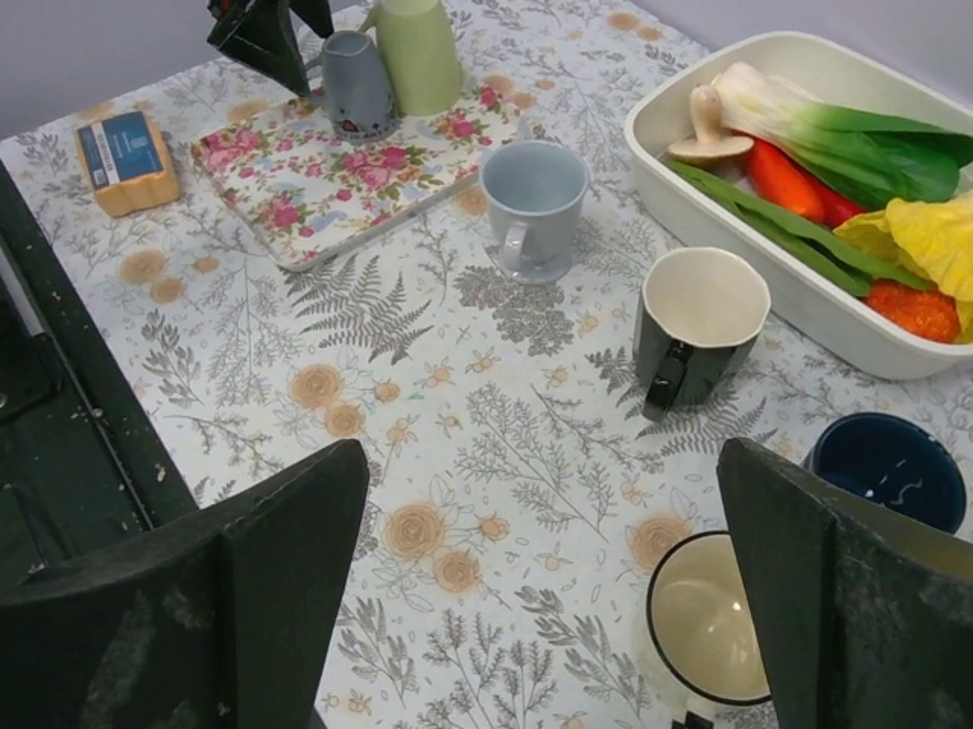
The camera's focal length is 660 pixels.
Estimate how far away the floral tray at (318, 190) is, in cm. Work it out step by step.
Physical size ≈ 29.2 cm
Edges: (236, 210), (496, 94)
Size in pixels = √((496 - 236)² + (210 - 94)²) = 285 px
Distance from the camera = focal length · physical size / size in pixels = 660 · 29.2 / 285 = 67.6 cm
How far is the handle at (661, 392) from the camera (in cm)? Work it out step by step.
Physical size ≈ 5.3 cm
Edges: (650, 420), (683, 343)
Size in pixels = √((683 - 650)² + (420 - 343)²) = 84 px
Distance from the camera = focal length · physical size / size in pixels = 660 · 5.3 / 84 = 41.6 cm
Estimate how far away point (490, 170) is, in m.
0.522
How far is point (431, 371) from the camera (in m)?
0.526
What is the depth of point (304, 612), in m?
0.112
